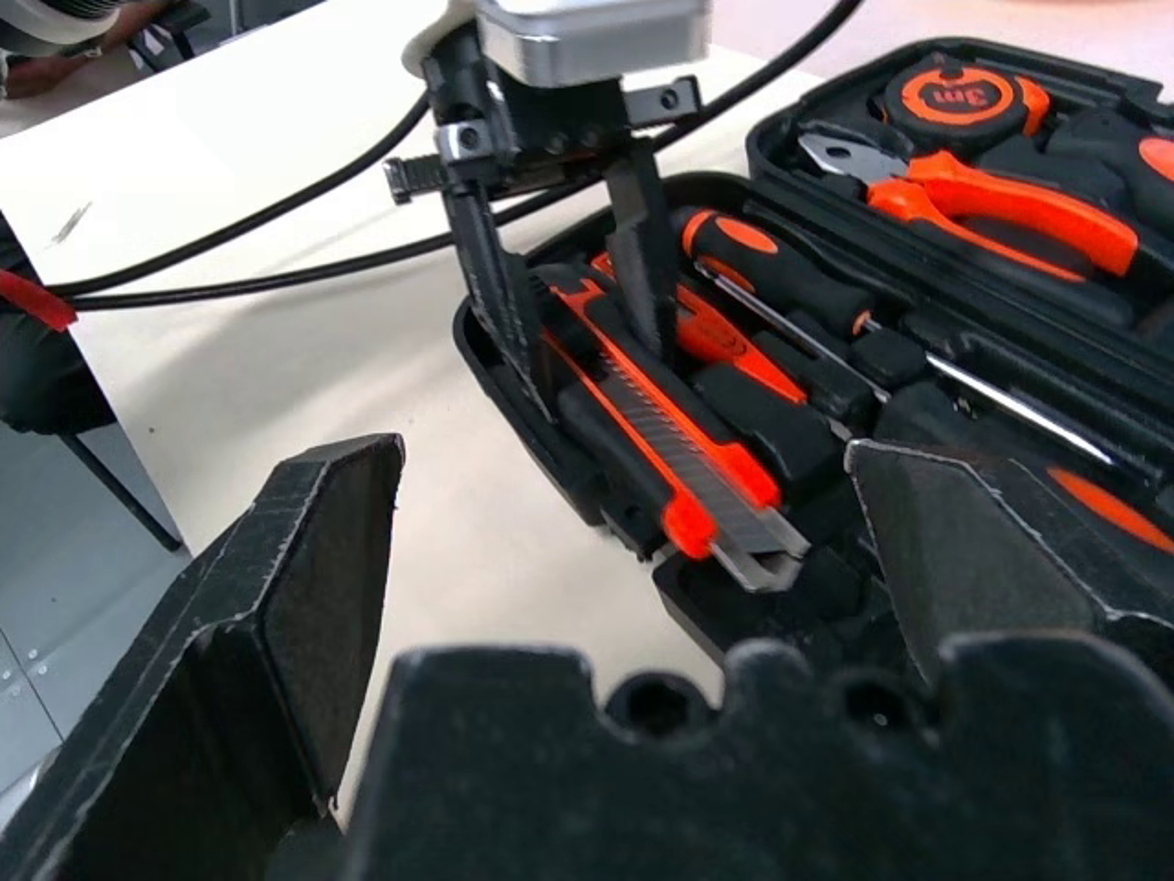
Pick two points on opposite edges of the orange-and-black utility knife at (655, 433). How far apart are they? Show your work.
True size ≈ 3.4 cm
Opposite edges: (610, 473), (696, 398)
Apparent size = √((696 - 610)² + (473 - 398)²) = 114 px
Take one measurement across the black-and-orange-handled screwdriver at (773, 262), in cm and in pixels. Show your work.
True size ≈ 2.2 cm
Opposite edges: (754, 295), (786, 243)
Apparent size = √((786 - 754)² + (295 - 243)²) = 61 px
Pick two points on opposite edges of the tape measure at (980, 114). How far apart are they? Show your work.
True size ≈ 6.3 cm
Opposite edges: (887, 88), (1037, 130)
Apparent size = √((1037 - 887)² + (130 - 88)²) = 156 px
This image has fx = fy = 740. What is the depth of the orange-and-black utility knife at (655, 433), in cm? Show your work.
Depth = focal length × true size / apparent size = 740 × 3.4 / 114 = 22.1 cm
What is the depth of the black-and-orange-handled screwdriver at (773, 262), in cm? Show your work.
Depth = focal length × true size / apparent size = 740 × 2.2 / 61 = 26.7 cm
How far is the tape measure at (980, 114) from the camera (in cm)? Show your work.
Depth = focal length × true size / apparent size = 740 × 6.3 / 156 = 29.9 cm
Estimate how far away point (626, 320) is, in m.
0.249
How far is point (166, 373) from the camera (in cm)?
31.7
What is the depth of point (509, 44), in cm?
16.1
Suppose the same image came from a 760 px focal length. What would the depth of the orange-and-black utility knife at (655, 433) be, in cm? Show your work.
Depth = focal length × true size / apparent size = 760 × 3.4 / 114 = 22.7 cm
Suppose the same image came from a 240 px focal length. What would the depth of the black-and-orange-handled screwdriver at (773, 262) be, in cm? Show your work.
Depth = focal length × true size / apparent size = 240 × 2.2 / 61 = 8.7 cm
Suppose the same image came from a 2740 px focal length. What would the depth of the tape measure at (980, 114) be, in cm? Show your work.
Depth = focal length × true size / apparent size = 2740 × 6.3 / 156 = 110.7 cm
